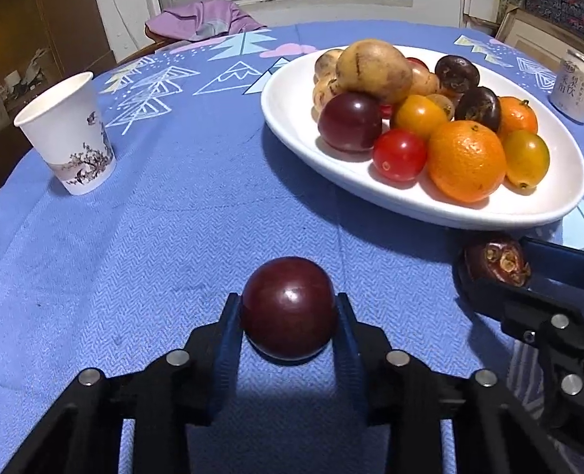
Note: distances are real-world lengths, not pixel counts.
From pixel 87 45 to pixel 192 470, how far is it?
1341mm

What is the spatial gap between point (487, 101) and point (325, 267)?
16.2 centimetres

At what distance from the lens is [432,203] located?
114 millimetres

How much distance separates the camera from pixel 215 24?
2.567ft

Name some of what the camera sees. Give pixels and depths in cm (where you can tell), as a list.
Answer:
- dark red plum (289,314): 10.0 cm
- blue tablecloth (145,249): 15.8 cm
- purple cloth (204,20): 78.2 cm
- water chestnut (498,261)

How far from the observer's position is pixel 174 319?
13.0 cm

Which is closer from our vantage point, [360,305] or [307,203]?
[360,305]

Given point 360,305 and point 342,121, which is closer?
point 360,305

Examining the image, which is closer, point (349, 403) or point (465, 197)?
point (349, 403)

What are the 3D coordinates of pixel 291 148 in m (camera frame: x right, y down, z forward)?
(0.000, -0.045, 0.149)

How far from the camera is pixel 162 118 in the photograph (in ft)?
0.86

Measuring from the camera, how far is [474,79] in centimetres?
18.8

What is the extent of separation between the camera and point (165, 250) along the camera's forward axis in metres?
0.16

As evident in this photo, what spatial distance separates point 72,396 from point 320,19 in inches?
56.07

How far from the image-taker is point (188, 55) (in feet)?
1.28

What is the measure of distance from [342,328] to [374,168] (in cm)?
10.8

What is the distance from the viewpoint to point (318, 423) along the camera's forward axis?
10.0cm

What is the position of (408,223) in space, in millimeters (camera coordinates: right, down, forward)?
(64, -7, 158)
